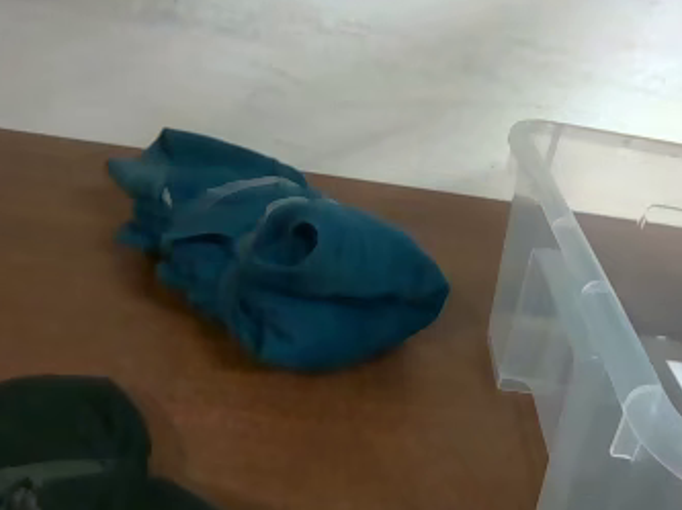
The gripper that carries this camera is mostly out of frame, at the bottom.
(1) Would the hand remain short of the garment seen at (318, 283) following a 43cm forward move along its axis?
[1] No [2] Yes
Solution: 1
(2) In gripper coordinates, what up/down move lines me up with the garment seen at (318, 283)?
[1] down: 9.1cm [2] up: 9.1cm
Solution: 1
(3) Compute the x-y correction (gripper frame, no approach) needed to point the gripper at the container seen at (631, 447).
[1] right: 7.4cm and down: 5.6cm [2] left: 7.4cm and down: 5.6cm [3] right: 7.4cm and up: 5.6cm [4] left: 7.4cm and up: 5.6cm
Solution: 1
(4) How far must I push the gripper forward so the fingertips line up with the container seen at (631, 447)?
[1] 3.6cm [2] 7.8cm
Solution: 2
